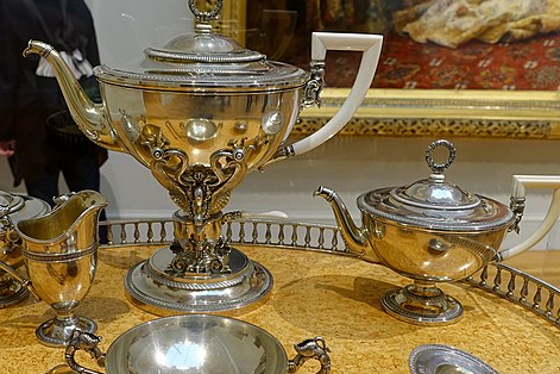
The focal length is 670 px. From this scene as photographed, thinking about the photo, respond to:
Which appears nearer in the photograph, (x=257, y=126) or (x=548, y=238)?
(x=257, y=126)

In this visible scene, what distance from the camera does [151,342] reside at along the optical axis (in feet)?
1.88

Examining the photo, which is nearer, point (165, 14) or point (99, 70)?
point (99, 70)

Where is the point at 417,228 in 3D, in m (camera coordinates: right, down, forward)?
(0.14, 0.04, 0.71)

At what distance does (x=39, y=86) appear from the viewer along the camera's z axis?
1.55m

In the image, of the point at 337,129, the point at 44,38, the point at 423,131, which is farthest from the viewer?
the point at 423,131

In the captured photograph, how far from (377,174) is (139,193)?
2.04 feet

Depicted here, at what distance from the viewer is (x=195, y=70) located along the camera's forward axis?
684mm

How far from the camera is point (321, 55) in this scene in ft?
2.73

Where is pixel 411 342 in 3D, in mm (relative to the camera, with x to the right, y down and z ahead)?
(139, 165, 718)

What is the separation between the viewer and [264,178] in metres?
1.74

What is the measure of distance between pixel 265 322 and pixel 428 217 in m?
0.21

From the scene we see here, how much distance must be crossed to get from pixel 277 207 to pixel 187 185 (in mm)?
1045

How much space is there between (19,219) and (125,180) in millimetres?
984

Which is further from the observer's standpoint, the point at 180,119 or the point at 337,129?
the point at 337,129

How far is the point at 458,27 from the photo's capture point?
173 cm

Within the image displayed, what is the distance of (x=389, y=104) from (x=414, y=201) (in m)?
1.02

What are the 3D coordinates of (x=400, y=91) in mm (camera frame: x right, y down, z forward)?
(300, -241, 1735)

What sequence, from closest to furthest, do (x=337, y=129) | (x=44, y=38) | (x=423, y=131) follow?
1. (x=337, y=129)
2. (x=44, y=38)
3. (x=423, y=131)

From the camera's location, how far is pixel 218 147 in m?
0.70

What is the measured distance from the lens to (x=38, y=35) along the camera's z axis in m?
1.49

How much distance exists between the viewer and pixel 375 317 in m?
0.77

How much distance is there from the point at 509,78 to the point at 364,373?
133cm
